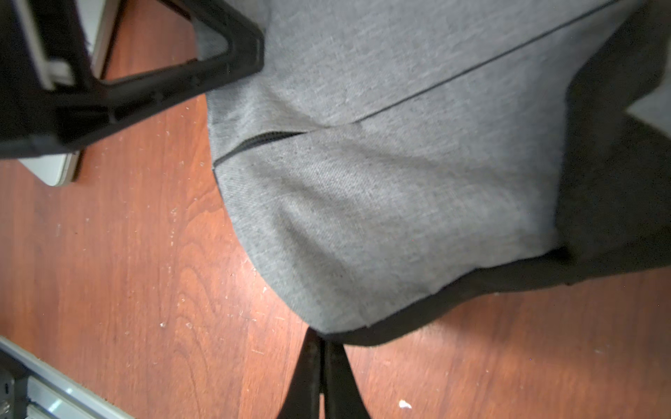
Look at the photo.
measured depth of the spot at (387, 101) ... 10.1 centimeters
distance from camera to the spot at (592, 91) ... 7.9 centimeters
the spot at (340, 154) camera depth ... 10.5 centimeters
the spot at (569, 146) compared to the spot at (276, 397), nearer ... the spot at (569, 146)
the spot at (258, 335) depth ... 15.3 centimeters
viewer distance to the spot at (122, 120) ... 8.8 centimeters
